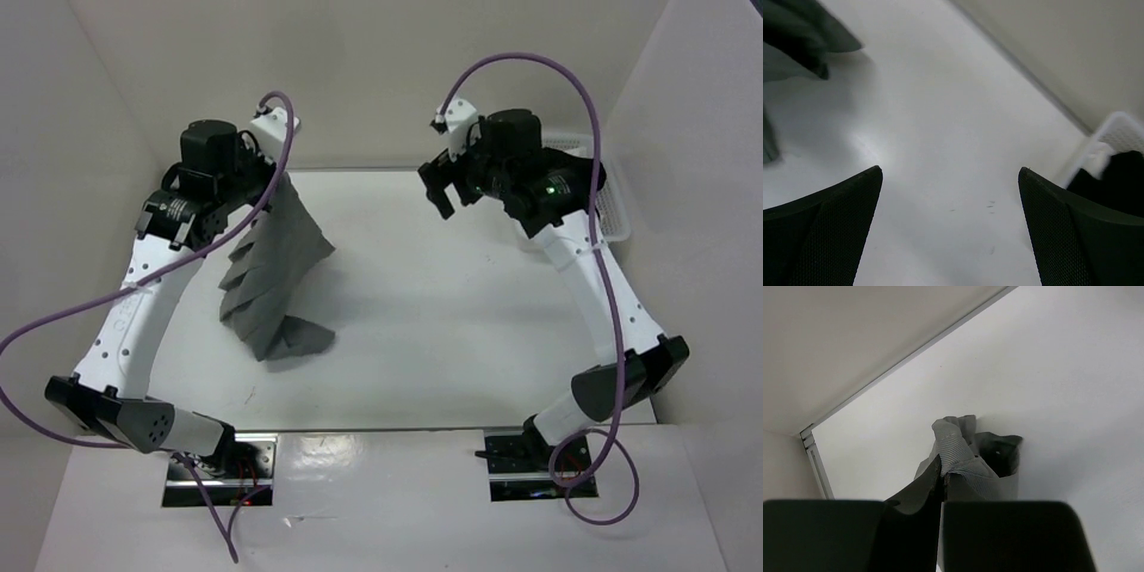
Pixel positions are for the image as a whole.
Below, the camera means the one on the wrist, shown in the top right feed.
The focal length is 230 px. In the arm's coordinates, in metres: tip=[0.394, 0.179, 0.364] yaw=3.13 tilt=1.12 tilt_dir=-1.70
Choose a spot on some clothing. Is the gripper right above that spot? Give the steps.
Clothing: at (799, 36)
Going straight down, the gripper lands at: (915, 188)
Offset right in the image ≈ -0.198 m
Offset up in the image ≈ 0.223 m
Image right, in the arm's axes = (cos(yaw), sin(yaw)) = (cos(3.13), sin(3.13)) = (-1.000, 0.012)
Image up, in the arm's axes = (-sin(yaw), cos(yaw)) = (-0.012, -1.000)
Move = offset right · image right + offset up · image up = -0.198 · (-1.000, 0.012) + 0.223 · (-0.012, -1.000) = (0.195, -0.225) m
New position = tip + move = (0.394, 0.179) + (0.195, -0.225) = (0.589, -0.046) m
Length of the move = √(0.195² + (-0.225)²) = 0.298 m
Lined up (within 0.02 m)? 0.298 ≥ 0.02, so no
